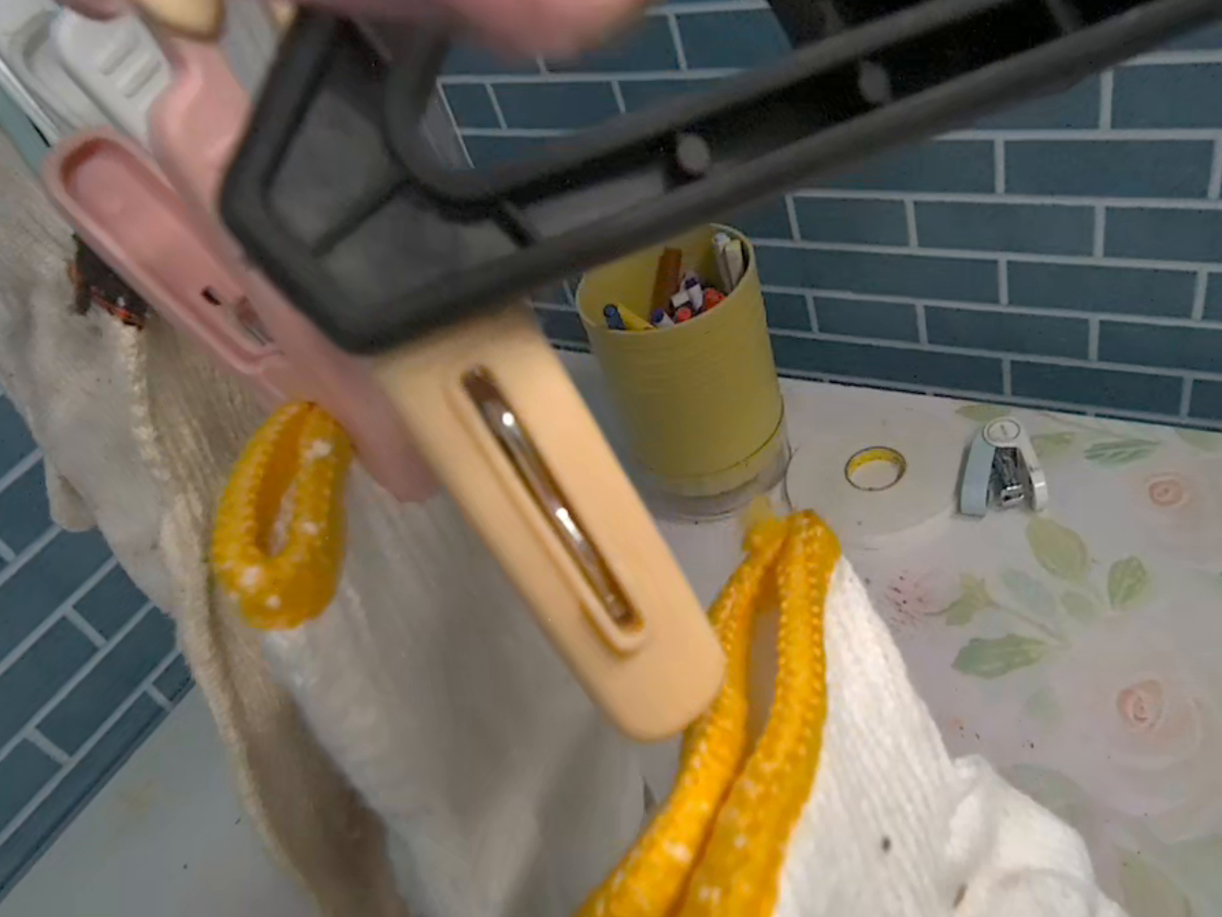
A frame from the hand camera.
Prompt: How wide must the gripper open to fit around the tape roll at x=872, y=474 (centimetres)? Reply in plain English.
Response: 11.8 cm or so.

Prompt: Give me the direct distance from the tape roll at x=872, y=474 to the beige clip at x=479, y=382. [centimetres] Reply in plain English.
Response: 56.5 cm or so.

